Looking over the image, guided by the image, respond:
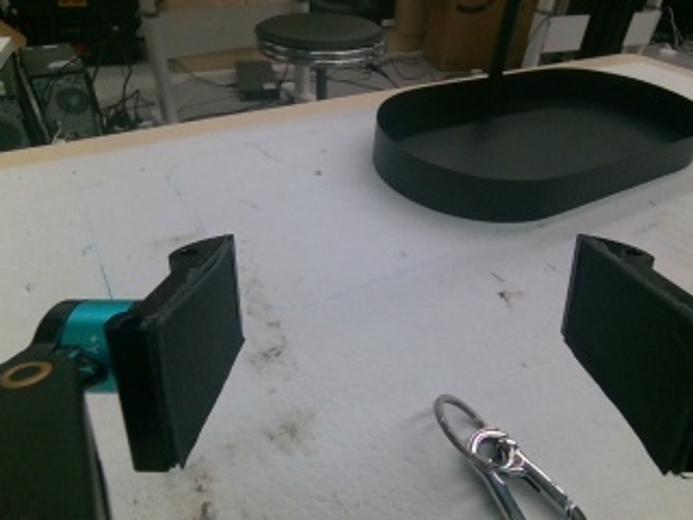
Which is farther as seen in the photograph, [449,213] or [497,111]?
[497,111]

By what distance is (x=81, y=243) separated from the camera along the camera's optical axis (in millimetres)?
259

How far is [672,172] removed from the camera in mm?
348

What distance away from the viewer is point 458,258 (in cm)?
25.8

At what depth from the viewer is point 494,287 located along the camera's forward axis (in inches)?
9.48

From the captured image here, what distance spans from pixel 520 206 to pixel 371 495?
0.633 ft

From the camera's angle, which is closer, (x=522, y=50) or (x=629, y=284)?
(x=629, y=284)

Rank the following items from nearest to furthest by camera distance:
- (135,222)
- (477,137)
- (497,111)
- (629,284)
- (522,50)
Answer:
(629,284), (135,222), (477,137), (497,111), (522,50)

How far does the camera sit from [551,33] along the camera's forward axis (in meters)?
2.028

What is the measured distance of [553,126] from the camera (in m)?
0.410

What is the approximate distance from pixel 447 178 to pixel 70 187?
23.7cm

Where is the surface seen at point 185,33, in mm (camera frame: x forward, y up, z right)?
(1580, 756, -537)

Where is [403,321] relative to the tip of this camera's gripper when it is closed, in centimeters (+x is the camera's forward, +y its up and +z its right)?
(10.7, -2.1, 1.4)

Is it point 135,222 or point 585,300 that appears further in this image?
point 135,222

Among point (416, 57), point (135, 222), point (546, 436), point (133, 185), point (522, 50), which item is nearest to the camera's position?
point (546, 436)

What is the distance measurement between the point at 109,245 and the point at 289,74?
2167mm

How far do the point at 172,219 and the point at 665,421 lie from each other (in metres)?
0.260

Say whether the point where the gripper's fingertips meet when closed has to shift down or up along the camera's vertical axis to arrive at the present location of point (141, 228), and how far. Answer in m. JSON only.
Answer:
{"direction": "up", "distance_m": 0.025}

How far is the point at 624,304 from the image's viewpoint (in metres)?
0.086

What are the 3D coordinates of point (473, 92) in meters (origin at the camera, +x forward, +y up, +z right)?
(0.400, 0.144, 0.109)

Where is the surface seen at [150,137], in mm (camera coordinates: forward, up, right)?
(363, 93, -149)

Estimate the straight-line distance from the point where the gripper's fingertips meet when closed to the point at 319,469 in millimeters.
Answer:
86

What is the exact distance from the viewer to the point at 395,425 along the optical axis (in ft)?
0.583

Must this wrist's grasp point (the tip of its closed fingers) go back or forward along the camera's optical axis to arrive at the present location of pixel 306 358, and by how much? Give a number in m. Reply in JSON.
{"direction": "forward", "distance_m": 0.089}

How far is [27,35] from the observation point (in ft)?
7.077

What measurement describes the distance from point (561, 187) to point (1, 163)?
37.0 cm

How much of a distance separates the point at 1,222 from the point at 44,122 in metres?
1.344
